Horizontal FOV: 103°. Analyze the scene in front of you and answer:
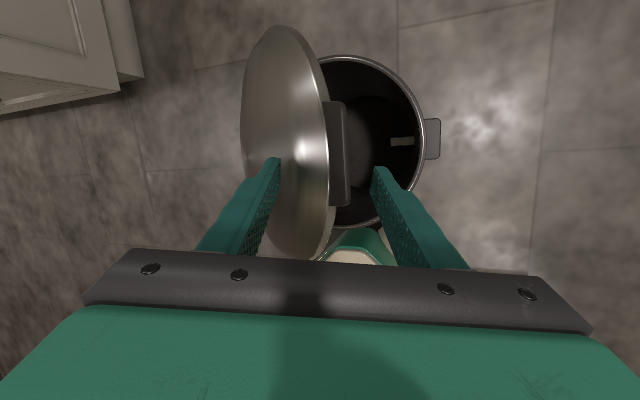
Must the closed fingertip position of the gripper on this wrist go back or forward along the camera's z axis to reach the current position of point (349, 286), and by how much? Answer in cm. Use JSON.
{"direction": "back", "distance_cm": 13.6}

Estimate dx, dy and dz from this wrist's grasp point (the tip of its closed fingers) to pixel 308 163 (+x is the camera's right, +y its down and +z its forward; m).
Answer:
(-0.014, -0.008, -0.014)

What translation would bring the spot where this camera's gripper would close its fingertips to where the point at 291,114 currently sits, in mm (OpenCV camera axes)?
(-27, -45, -13)

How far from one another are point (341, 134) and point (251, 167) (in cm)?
13.9

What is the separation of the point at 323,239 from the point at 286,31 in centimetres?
17.6

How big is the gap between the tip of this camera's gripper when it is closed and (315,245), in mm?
65

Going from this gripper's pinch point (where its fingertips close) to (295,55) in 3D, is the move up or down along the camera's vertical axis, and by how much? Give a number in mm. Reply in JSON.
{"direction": "up", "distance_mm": 91}

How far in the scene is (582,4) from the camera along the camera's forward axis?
506 millimetres

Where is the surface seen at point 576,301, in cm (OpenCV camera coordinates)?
(62.2, 24.6, 62.4)

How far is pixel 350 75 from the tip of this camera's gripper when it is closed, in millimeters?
295

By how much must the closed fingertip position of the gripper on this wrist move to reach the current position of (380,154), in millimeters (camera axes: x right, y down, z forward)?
(151, -98, 455)

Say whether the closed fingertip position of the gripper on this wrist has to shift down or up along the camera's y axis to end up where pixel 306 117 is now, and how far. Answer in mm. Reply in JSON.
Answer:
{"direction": "up", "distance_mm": 41}

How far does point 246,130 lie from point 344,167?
146 millimetres

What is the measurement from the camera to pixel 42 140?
1.111 m

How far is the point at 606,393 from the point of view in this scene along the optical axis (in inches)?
2.00

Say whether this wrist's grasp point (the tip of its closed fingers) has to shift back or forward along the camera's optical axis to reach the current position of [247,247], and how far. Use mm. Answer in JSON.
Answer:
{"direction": "back", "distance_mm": 95}

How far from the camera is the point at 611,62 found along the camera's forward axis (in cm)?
51.2

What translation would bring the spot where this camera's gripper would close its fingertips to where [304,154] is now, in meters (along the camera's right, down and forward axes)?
(-0.017, -0.015, -0.015)

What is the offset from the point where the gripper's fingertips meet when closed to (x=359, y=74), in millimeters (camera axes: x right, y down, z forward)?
(59, -184, 210)

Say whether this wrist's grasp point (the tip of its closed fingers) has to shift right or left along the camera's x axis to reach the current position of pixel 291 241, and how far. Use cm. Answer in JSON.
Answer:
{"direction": "left", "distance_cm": 3.2}
